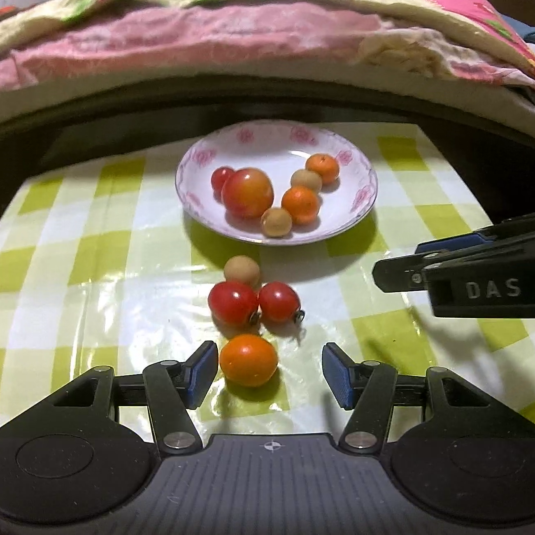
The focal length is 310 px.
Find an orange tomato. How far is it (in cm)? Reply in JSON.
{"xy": [248, 361], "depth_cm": 17.1}
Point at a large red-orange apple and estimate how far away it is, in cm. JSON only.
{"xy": [248, 188], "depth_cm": 23.4}
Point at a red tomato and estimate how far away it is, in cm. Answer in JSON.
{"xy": [232, 301], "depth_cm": 19.5}
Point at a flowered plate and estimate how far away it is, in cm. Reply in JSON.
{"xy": [278, 147], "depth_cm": 31.4}
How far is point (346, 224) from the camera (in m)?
0.227
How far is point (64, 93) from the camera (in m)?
0.254
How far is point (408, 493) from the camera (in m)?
0.043
